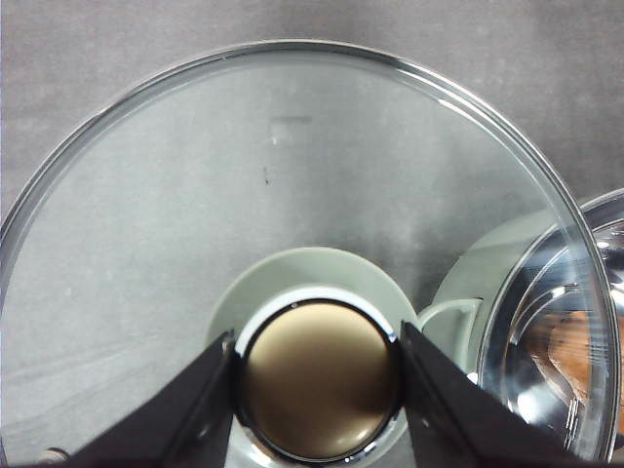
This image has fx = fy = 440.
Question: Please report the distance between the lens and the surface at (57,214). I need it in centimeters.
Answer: 38.7 cm.

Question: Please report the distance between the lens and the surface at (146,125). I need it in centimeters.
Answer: 40.0 cm.

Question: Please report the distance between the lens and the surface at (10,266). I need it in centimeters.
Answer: 16.8 cm.

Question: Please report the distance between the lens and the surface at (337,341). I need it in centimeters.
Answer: 10.7 cm.

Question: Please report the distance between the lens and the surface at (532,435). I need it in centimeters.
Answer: 7.6 cm.

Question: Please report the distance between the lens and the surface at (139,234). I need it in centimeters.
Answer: 38.4 cm.

